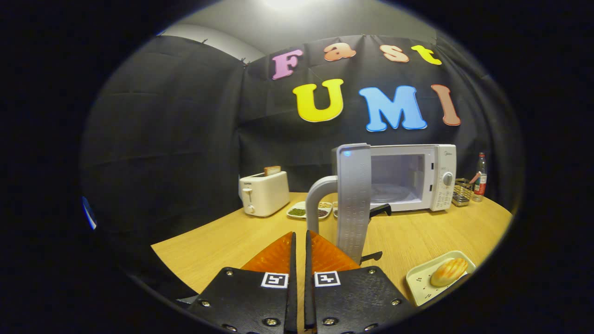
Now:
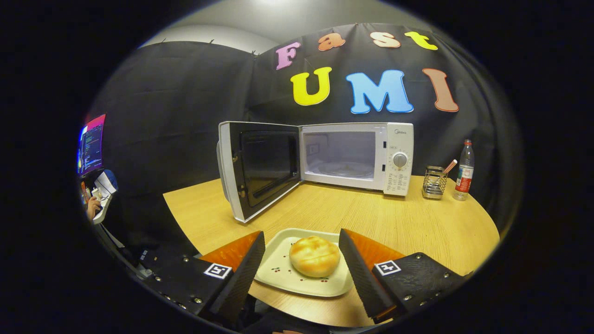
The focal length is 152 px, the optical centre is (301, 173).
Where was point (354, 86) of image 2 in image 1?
[368, 101]
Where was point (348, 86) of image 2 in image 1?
[362, 102]
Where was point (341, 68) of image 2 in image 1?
[352, 81]
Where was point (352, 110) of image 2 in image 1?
[368, 128]
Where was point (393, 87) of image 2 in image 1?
[408, 103]
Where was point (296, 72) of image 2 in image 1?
[299, 83]
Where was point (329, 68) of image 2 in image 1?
[340, 81]
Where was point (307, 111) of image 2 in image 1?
[313, 128]
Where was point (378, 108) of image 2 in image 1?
[395, 126]
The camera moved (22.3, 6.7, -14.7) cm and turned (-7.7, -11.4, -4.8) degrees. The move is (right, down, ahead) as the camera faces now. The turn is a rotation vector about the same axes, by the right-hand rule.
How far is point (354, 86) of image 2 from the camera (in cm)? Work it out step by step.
Same point in image 1: (368, 101)
Lens distortion: too large to triangulate
Depth ~ 65.2 cm
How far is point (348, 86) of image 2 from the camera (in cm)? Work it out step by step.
Same point in image 1: (362, 102)
Lens distortion: too large to triangulate
Depth ~ 67.2 cm
